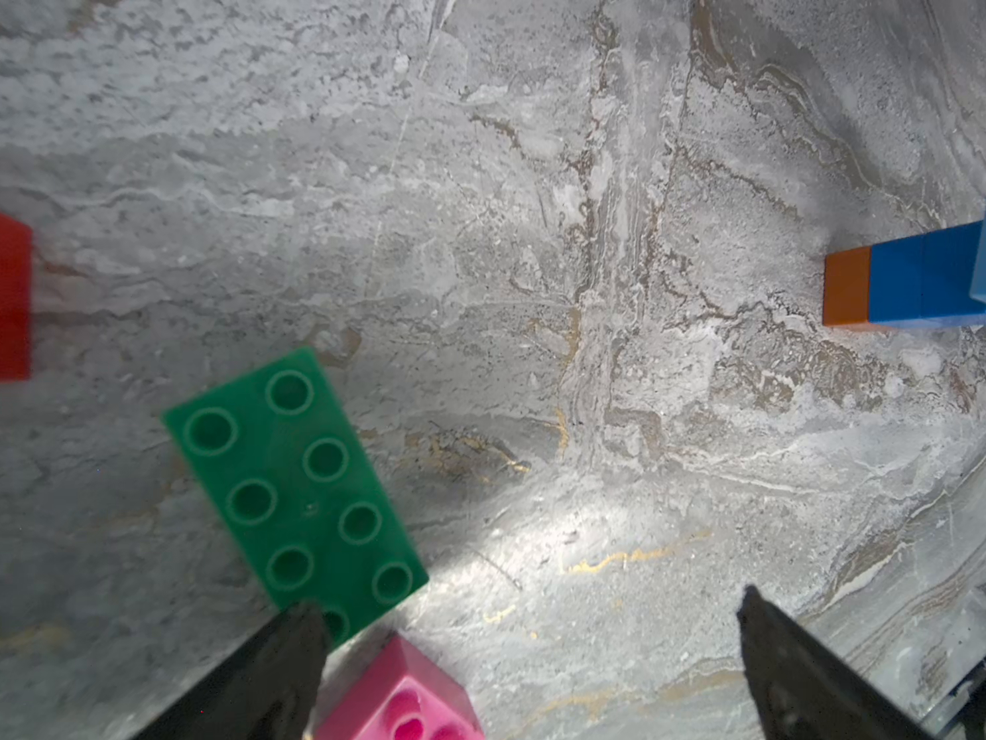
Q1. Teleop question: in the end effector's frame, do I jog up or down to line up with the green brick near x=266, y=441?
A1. Move up.

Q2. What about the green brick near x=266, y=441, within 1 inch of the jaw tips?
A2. no

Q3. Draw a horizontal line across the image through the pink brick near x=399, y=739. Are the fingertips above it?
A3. Yes.

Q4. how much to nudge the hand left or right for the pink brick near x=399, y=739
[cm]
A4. Looks like 3.4 centimeters to the left.

